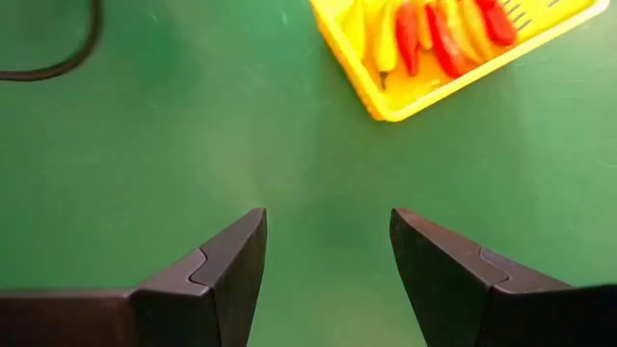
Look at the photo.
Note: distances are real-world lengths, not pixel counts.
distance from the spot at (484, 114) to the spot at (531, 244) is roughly 4 inches
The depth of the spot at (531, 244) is 9 inches.
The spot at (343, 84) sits 9 inches from the camera.
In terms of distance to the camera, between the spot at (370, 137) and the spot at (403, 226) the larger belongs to the spot at (370, 137).
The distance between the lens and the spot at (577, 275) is 9 inches.
